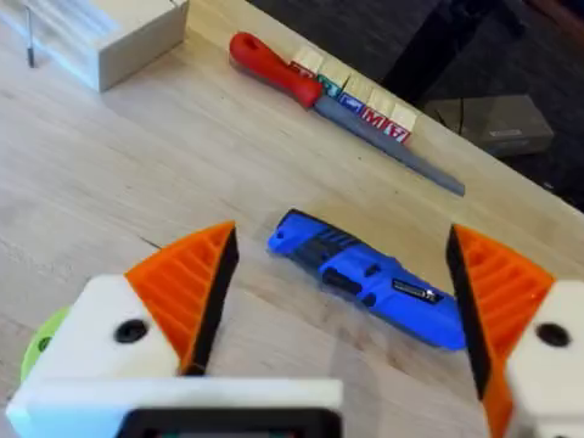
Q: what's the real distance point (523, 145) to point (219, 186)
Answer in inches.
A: About 76.3in, straight-line.
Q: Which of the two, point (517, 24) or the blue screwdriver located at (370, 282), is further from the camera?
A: Farther: point (517, 24)
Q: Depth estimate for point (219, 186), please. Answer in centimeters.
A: 40.6cm.
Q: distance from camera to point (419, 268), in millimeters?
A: Looks like 439mm.
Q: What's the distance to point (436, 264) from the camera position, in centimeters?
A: It's roughly 44.8cm from the lens.
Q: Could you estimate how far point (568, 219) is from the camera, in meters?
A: Around 0.550m.
